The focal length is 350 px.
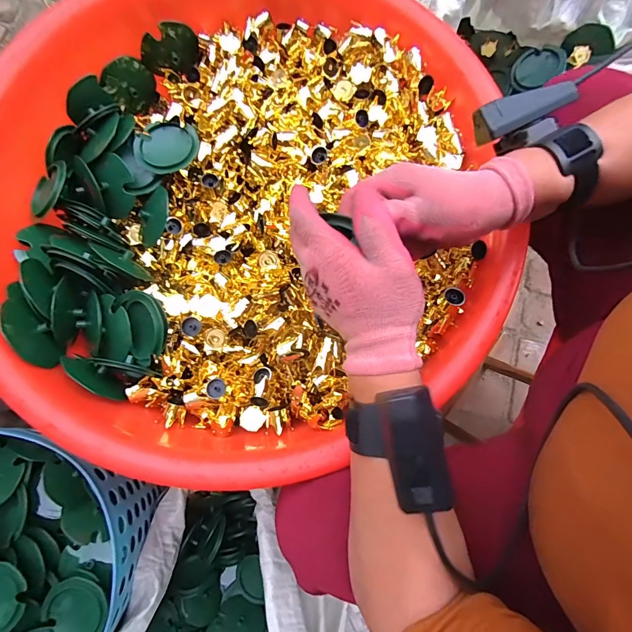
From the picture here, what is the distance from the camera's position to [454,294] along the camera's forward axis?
35.3 cm

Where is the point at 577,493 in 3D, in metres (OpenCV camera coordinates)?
(0.153, 0.104, 0.207)

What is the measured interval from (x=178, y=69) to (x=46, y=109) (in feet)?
0.57

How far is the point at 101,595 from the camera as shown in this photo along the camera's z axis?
16.39 inches

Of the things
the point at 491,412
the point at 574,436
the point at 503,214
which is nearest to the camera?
the point at 574,436

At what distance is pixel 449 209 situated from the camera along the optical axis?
0.816ft

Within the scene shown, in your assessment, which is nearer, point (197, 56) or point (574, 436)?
point (574, 436)

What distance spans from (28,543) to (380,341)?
510 mm

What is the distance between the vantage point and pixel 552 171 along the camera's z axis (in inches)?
10.30

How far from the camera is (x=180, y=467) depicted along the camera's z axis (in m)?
0.31

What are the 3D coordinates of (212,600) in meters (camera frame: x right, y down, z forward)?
(-0.170, 0.468, 0.581)

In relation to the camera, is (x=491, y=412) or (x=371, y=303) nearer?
(x=371, y=303)

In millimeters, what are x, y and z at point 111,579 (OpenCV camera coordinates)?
(-250, 323, 431)

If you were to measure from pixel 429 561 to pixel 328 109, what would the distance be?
0.47 meters

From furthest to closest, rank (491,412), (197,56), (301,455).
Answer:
(491,412) → (197,56) → (301,455)

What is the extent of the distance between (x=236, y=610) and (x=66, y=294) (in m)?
0.57

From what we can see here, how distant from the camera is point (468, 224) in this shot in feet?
0.83

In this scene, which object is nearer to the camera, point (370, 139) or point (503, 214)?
point (503, 214)

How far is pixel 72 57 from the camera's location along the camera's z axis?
42.2 centimetres

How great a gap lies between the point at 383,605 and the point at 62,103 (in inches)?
23.92

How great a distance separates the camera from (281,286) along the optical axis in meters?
0.38

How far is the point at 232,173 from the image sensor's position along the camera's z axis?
0.43 m

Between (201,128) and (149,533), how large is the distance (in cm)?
58.5
